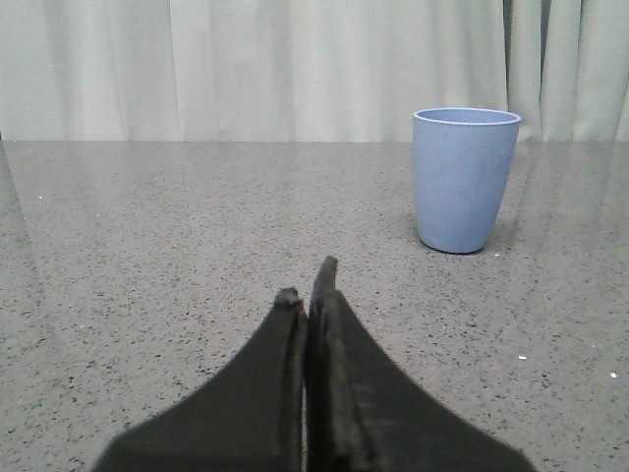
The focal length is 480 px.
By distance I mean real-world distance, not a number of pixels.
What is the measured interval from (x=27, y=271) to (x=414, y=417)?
0.37 metres

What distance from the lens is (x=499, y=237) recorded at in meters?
0.42

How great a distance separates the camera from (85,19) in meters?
0.72

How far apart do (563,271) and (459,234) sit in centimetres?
7.7

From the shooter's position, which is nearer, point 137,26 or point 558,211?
point 558,211

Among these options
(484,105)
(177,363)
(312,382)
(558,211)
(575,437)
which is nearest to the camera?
(312,382)

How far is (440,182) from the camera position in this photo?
36.1cm

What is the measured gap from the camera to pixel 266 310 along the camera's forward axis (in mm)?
306

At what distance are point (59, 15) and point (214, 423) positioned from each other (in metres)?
0.82

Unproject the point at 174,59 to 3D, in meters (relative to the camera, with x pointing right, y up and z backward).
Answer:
(-0.214, 0.235, -0.737)

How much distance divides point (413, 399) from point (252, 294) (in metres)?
0.26

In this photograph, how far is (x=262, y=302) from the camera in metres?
0.32

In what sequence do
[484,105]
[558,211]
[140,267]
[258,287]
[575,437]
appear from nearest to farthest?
[575,437] → [258,287] → [140,267] → [558,211] → [484,105]

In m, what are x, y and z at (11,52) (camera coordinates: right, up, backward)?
(-0.462, 0.245, -0.738)

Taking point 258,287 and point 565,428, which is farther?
point 258,287

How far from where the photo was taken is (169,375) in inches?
9.80

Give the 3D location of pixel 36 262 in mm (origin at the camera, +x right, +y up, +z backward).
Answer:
(-214, -37, -374)

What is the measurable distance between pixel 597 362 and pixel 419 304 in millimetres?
101

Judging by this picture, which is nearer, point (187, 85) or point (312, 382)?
point (312, 382)

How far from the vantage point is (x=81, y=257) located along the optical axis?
1.250 feet

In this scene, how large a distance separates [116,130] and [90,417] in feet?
2.10

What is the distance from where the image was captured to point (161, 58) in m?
0.74

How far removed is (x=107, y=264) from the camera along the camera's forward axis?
37.0cm
